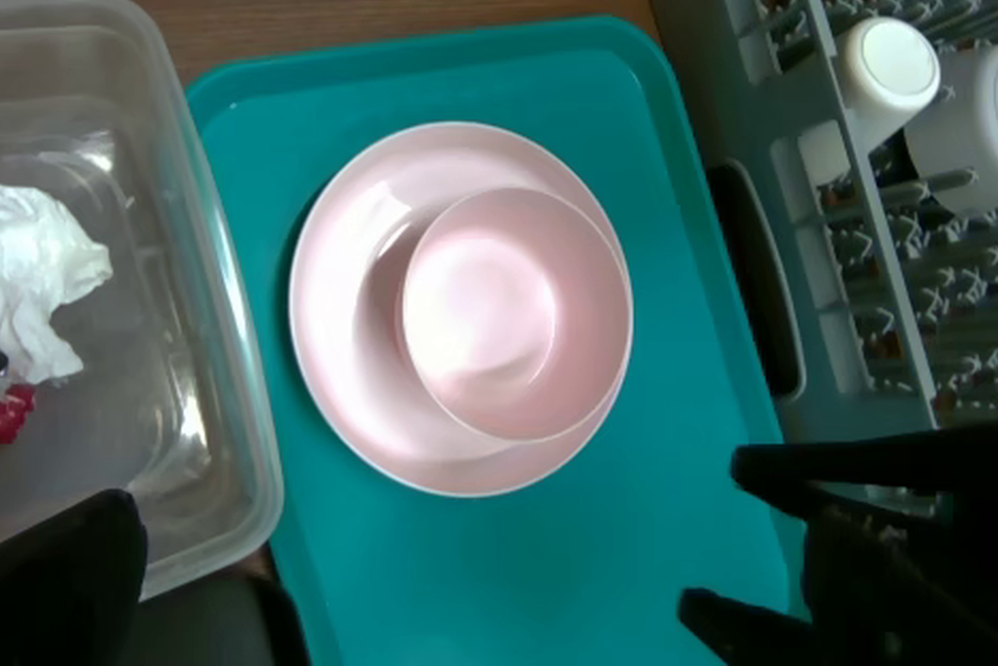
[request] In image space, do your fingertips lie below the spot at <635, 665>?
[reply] No.
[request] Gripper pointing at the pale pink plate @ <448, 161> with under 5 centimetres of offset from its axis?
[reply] Yes.
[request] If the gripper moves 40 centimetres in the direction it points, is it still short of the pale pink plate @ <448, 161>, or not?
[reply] No.
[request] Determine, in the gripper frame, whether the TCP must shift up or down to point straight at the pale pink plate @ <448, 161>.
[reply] Down.
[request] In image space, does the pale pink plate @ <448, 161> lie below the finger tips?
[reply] No.
